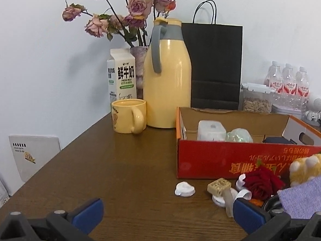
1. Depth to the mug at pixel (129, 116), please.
51.3cm
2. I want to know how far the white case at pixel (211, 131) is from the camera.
32.0cm
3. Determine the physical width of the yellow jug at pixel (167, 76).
13.4cm
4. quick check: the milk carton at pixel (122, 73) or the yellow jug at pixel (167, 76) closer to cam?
the yellow jug
